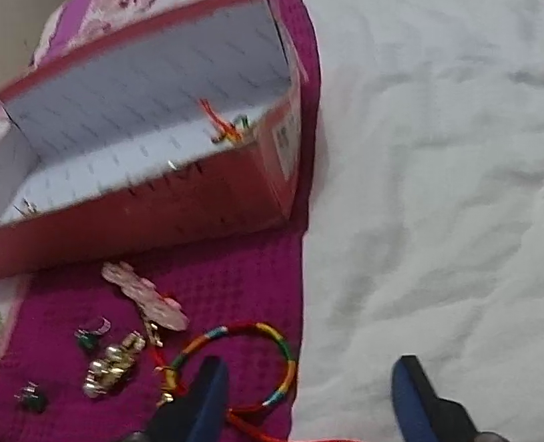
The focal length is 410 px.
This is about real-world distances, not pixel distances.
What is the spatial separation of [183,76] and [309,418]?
269mm

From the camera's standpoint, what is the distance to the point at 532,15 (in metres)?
0.284

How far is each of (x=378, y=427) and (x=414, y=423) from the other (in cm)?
2.3

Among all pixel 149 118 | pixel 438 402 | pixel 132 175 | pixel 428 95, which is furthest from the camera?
pixel 149 118

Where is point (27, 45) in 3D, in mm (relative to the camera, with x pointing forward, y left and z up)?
(1960, 1462, 1073)

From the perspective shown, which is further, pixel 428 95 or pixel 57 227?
pixel 428 95

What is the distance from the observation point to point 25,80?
30.1cm

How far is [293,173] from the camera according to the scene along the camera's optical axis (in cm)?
20.0

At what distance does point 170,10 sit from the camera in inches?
10.26

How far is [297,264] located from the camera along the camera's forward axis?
167 millimetres

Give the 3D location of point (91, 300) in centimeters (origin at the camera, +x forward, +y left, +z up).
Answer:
(19.2, 9.3, -3.8)

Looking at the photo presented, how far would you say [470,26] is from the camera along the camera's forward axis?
0.285m

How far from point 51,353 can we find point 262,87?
23.6 centimetres

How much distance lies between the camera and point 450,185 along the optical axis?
0.170m

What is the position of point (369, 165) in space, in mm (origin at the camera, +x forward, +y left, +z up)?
(196, -47, 27)

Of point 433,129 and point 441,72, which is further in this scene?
point 441,72

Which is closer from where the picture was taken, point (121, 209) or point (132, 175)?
point (121, 209)

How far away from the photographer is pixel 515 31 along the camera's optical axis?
0.865 ft

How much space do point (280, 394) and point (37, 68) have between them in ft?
1.077

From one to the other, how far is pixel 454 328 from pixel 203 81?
261 mm

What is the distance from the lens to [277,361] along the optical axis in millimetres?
138

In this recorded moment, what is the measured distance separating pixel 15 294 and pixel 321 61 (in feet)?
0.899

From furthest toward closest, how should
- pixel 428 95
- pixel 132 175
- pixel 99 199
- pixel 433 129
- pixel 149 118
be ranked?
pixel 149 118
pixel 132 175
pixel 428 95
pixel 433 129
pixel 99 199
